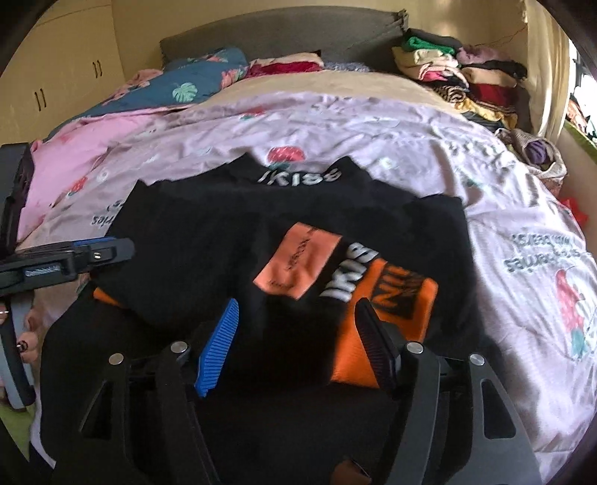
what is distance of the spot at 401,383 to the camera Roughly 0.060 m.
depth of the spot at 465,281 Roughly 0.138 m.
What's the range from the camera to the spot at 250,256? Roughly 0.172 m.
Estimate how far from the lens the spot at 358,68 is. Roughly 1.219 m.
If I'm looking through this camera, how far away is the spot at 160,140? Roughly 0.433 m.
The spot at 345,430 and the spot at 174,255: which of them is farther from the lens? The spot at 174,255.
